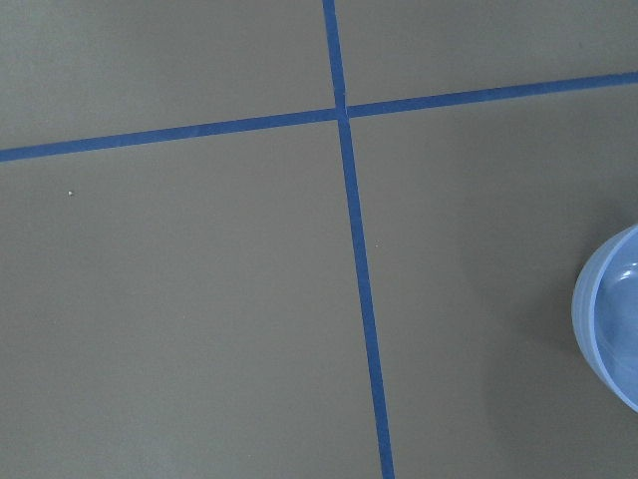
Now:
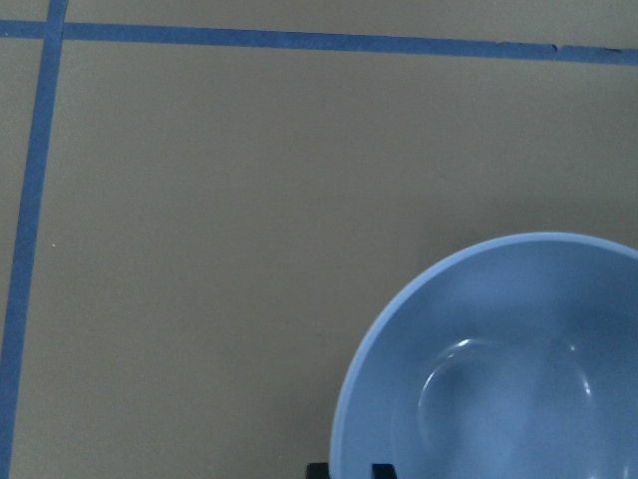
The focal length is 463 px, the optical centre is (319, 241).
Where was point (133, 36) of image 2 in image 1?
[392, 108]
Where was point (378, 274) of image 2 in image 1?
[568, 233]
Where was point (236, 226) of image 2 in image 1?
[480, 217]
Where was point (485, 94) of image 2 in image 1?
[618, 108]
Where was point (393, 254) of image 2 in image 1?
[575, 219]
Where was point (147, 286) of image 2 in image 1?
[435, 261]
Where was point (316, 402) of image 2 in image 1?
[544, 311]
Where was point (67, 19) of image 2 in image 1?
[347, 103]
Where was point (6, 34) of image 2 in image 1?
[313, 120]
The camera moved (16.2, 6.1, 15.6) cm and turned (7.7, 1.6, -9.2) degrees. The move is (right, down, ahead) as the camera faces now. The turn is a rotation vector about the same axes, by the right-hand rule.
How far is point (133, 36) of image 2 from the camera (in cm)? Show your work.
Same point in image 1: (392, 108)
Lens distortion: small
With the camera's turn undone = (392, 108) rotated by (-7.7, -1.6, 9.2) degrees = (392, 185)
Parallax in x = 392 - 133 = 259 px
Pixels from centre = 392 - 319 = 73 px
Depth = (focal length * move right - pixels from centre * move ahead) / parallax = (463 * 16.2 - 73 * 15.6) / 259 = (7500.6 - 1138.8) / 259 = 6361.8 / 259 = 24.6 cm
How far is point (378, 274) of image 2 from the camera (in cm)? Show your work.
Same point in image 1: (568, 233)
Lens distortion: small
With the camera's turn undone = (568, 233) rotated by (-7.7, -1.6, 9.2) degrees = (548, 334)
Parallax in x = 548 - 378 = 170 px
Pixels from centre = 548 - 319 = 229 px
Depth = (focal length * move right - pixels from centre * move ahead) / parallax = (463 * 16.2 - 229 * 15.6) / 170 = (7500.6 - 3572.4) / 170 = 3928.2 / 170 = 23.1 cm
